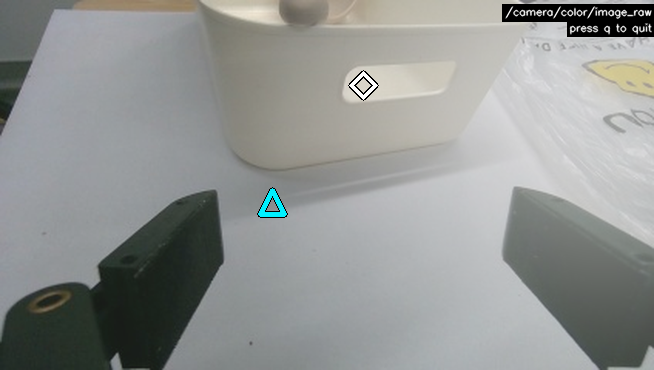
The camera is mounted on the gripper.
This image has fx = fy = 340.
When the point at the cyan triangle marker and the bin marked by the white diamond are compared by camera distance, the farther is the bin marked by the white diamond.
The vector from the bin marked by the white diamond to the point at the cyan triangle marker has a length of 15.3 centimeters.
